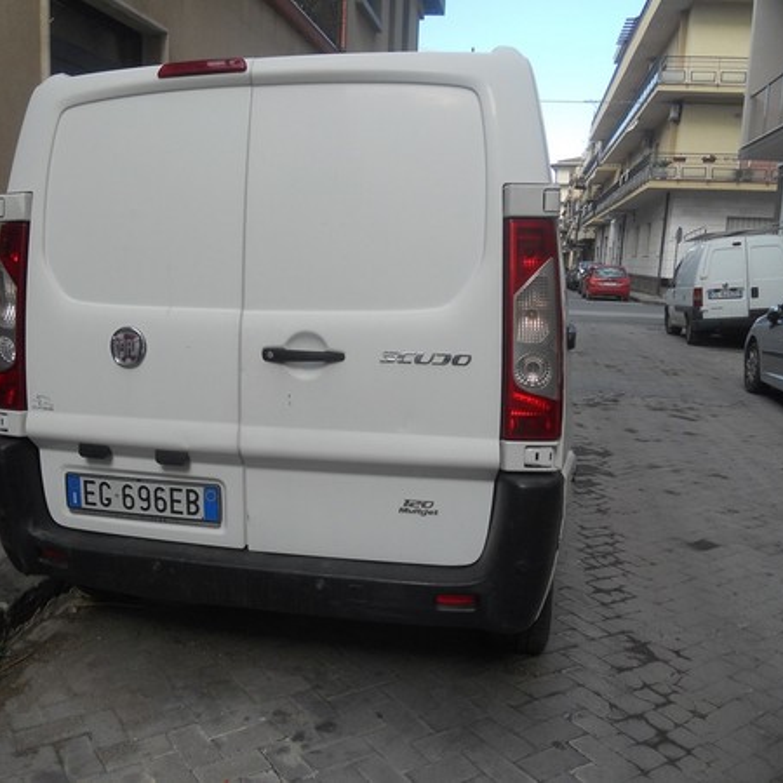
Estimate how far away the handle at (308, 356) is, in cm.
227.0
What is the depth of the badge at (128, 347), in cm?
243.6
